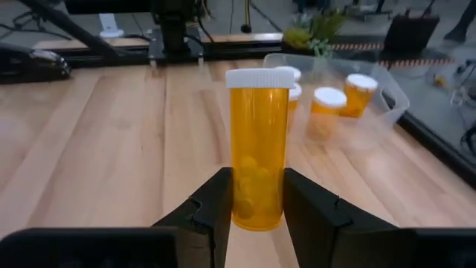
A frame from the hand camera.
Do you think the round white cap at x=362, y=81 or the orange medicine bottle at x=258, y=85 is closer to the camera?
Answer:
the orange medicine bottle
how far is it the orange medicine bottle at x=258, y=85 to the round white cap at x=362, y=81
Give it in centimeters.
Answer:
roughly 36.0 centimeters
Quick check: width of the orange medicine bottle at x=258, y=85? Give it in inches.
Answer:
roughly 0.8 inches
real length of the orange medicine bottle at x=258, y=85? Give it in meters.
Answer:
roughly 0.063 meters
